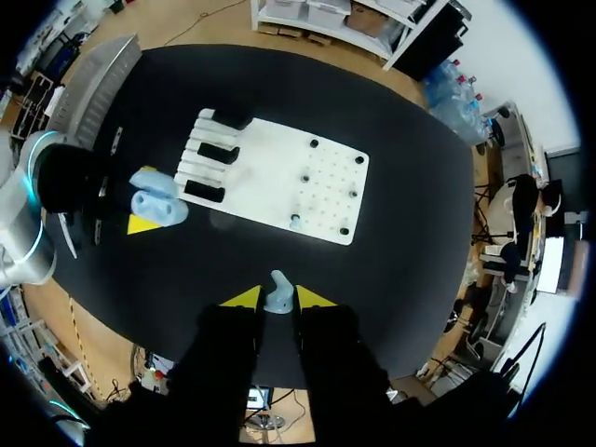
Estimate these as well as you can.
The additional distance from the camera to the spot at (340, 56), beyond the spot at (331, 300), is 801 mm.
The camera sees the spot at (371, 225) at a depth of 312 mm.
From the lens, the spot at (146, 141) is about 270 mm away.
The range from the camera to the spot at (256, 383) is 287 mm.
